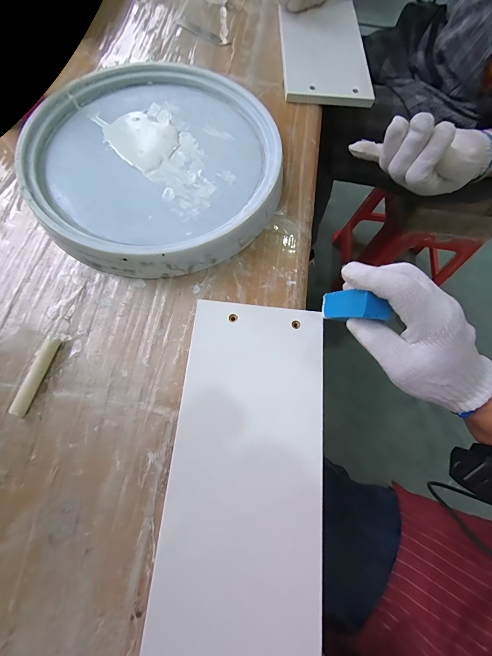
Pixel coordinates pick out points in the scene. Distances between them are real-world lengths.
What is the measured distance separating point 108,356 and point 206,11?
61.6 centimetres

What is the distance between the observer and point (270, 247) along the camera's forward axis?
330 mm

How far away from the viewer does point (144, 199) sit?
32.3 centimetres

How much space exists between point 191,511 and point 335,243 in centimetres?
127.5

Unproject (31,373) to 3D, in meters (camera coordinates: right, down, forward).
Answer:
(-0.197, 0.042, 0.264)

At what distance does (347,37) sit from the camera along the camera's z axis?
1.538 feet

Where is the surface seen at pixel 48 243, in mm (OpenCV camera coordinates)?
(-222, -95, 322)

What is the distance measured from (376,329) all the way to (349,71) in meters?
0.459

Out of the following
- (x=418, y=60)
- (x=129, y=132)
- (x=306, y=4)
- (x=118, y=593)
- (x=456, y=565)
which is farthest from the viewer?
(x=418, y=60)

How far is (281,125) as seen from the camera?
0.402m

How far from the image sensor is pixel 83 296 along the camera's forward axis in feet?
0.998

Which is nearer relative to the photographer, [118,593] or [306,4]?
[118,593]

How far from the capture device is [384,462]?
0.984 meters

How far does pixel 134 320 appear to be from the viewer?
0.297 meters

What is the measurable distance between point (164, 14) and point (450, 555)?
2.726 ft

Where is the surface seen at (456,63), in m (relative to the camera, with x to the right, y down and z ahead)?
(0.342, -0.429, 0.466)

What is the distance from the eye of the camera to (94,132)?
0.356 m

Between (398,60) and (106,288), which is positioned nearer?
(106,288)

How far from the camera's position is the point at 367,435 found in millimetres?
1012

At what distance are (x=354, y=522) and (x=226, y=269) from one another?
0.998 ft

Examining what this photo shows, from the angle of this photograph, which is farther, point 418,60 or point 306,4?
point 418,60

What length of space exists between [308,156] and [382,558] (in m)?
0.471

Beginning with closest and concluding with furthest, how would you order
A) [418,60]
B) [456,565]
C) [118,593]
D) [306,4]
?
[118,593] < [456,565] < [306,4] < [418,60]
